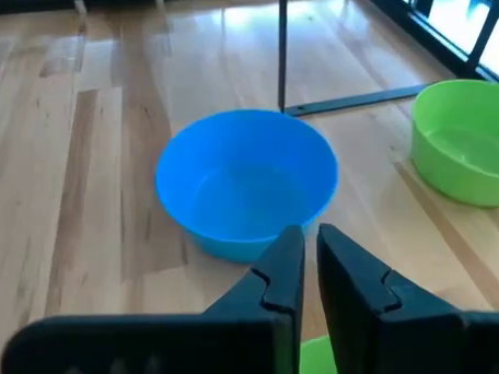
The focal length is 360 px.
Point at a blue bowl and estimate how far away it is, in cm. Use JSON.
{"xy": [246, 171], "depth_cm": 29.2}
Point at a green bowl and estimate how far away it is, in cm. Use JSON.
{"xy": [495, 144], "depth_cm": 31.9}
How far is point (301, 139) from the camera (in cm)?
26.9
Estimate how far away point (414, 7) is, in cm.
52.0
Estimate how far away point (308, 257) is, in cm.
24.5
